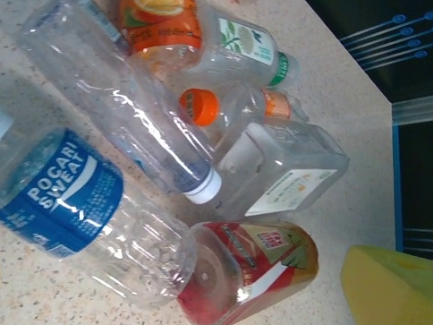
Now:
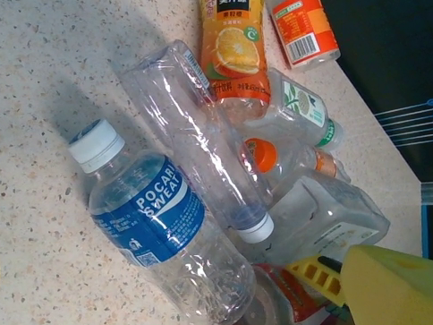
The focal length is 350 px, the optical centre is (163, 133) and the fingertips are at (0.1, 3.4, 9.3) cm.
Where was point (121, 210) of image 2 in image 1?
[13, 205]
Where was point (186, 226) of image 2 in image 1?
[97, 210]
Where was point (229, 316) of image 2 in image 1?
[172, 289]
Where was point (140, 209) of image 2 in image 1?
[35, 201]
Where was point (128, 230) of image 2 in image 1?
[27, 225]
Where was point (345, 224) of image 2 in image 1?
[297, 170]
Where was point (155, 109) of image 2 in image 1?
[59, 74]
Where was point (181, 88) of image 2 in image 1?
[84, 45]
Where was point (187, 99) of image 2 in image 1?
[94, 58]
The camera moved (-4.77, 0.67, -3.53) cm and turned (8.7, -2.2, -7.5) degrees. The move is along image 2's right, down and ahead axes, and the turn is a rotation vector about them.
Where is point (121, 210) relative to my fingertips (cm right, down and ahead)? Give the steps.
Match in image 1: (13, 205)
Lens distortion: small
With the camera's turn undone = (13, 205) rotated by (-8.7, 2.2, 7.5) degrees = (11, 241)
Disparity in x = 11 − 121 = -110 px
Pixels from centre = 11 − 163 = -152 px
Depth = (focal length × move right − pixels from centre × move ahead) ÷ disparity = (350 × (-4.77) − (-152) × (-3.53)) ÷ (-110) = (-1669.5 − 536.56) ÷ (-110) = -2206.06 ÷ (-110) = 20.1 cm
Right of the camera = (x − centre x) × depth ÷ focal length = (121 − 163) × 20.1 ÷ 350 = -2.4 cm
Down from the camera = (y − centre y) × depth ÷ focal length = (210 − 133) × 20.1 ÷ 350 = 4.4 cm
Offset = (right, down, depth) − fingertips = (-2.4, 4.4, 20.1) − (0.1, 3.4, 9.3) = (-2.5, 1.0, 10.8) cm
Is that point where the fingertips would close? no
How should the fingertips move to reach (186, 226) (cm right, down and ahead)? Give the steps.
Match in image 1: (97, 210)
Lens distortion: small
With the camera's turn undone = (97, 210) rotated by (-8.7, 2.2, 7.5) degrees = (95, 258)
Disparity in x = 95 − 186 = -91 px
Pixels from centre = 95 − 163 = -68 px
Depth = (focal length × move right − pixels from centre × move ahead) ÷ disparity = (350 × (-4.77) − (-68) × (-3.53)) ÷ (-91) = (-1669.5 − 240.04) ÷ (-91) = -1909.54 ÷ (-91) = 21.0 cm
Right of the camera = (x − centre x) × depth ÷ focal length = (186 − 163) × 21.0 ÷ 350 = 1.4 cm
Down from the camera = (y − centre y) × depth ÷ focal length = (226 − 133) × 21.0 ÷ 350 = 5.6 cm
Offset = (right, down, depth) − fingertips = (1.4, 5.6, 21.0) − (0.1, 3.4, 9.3) = (1.3, 2.2, 11.7) cm
Is that point where the fingertips would close? no
